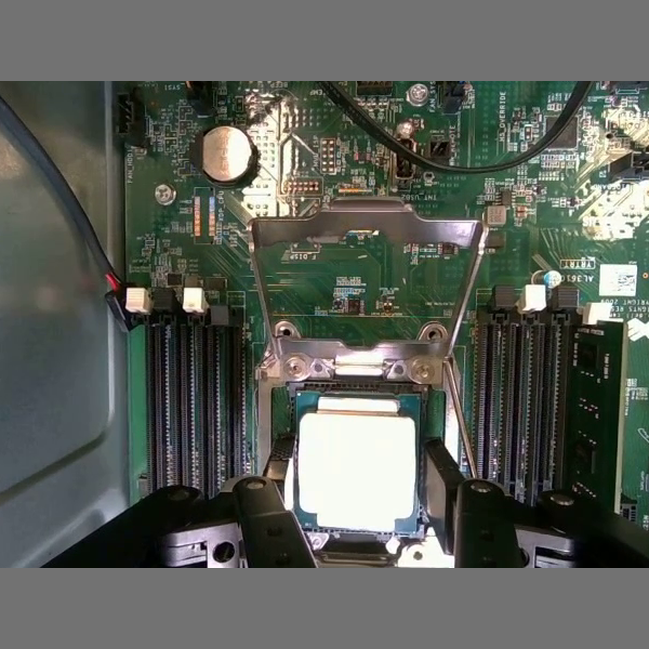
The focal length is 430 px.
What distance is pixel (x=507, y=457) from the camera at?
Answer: Approximately 16.0 centimetres.
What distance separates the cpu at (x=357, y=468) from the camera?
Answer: Approximately 15.8 centimetres.
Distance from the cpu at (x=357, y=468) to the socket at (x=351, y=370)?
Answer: Approximately 3.7 centimetres.
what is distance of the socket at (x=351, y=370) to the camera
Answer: Approximately 15.8 centimetres.
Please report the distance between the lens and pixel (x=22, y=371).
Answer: Approximately 11.7 centimetres.
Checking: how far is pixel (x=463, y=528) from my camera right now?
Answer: Approximately 8.1 centimetres.
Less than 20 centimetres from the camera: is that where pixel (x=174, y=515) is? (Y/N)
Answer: Y.
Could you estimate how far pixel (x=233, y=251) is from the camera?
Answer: Approximately 16.3 centimetres.
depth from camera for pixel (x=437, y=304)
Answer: Approximately 16.0 centimetres.
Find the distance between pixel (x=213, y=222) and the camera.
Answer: Approximately 16.3 centimetres.
